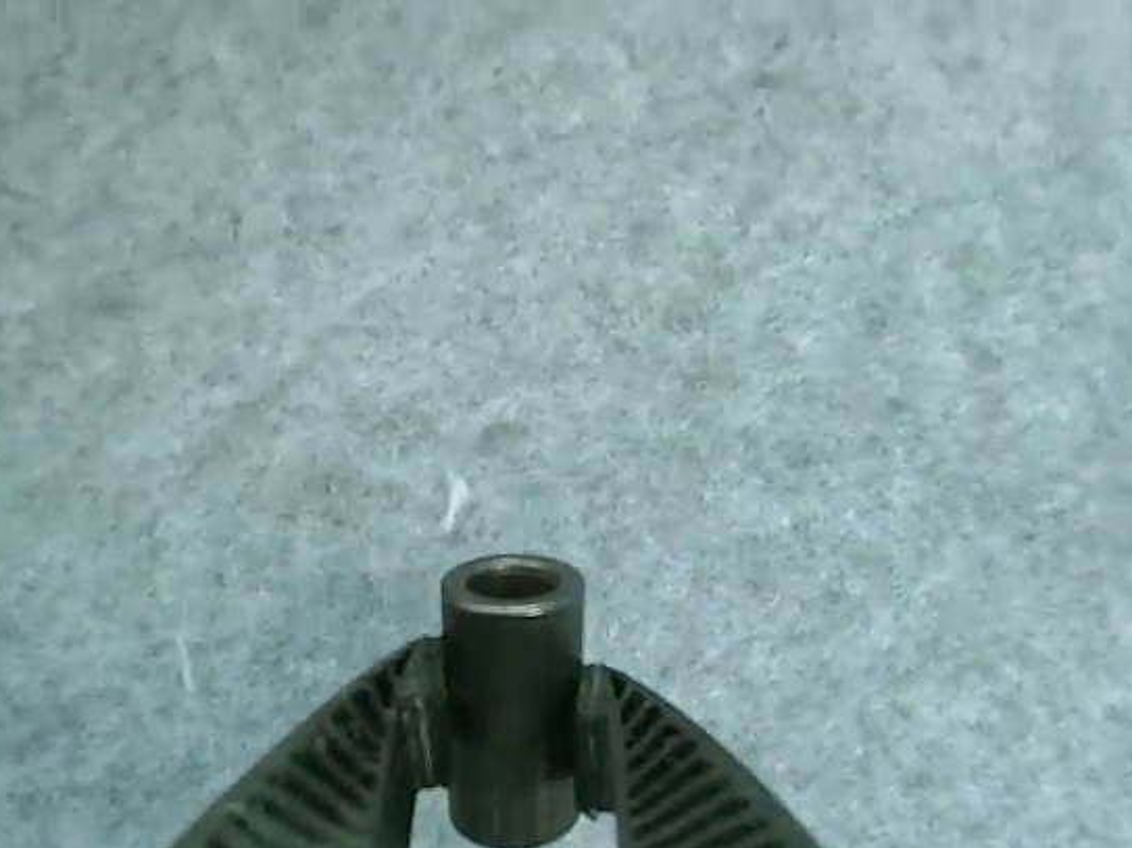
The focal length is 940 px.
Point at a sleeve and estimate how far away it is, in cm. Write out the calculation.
Pixel: (513, 626)
Endpoints: (449, 702), (576, 702)
Apparent size = 576 - 449 = 127 px
Physical size ≈ 1.6 cm
Distance from the camera = focal length * physical size / apparent size = 940 * 1.6 / 127 = 11.8 cm
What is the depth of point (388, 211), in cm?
19.5
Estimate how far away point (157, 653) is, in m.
0.18
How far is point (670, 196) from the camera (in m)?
0.19
